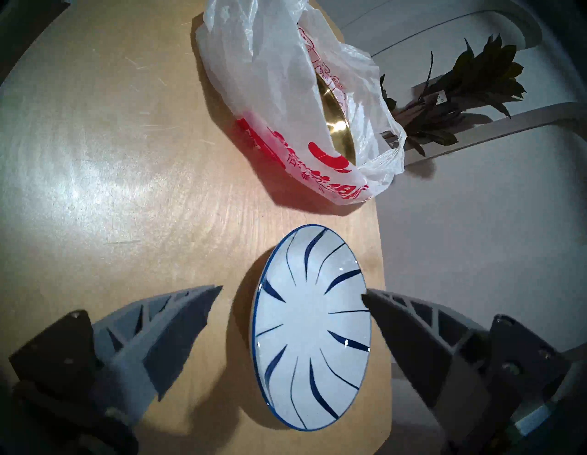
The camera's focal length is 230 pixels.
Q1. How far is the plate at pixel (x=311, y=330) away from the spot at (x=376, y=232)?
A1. approx. 30.3 centimetres

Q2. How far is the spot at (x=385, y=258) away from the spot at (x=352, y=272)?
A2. approx. 138.5 centimetres

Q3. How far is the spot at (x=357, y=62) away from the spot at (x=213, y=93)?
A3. approx. 34.5 centimetres

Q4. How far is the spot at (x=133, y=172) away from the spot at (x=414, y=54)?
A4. approx. 237.5 centimetres

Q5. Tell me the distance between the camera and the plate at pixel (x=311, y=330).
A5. approx. 25.2 centimetres

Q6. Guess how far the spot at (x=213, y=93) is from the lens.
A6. approx. 22.2 centimetres

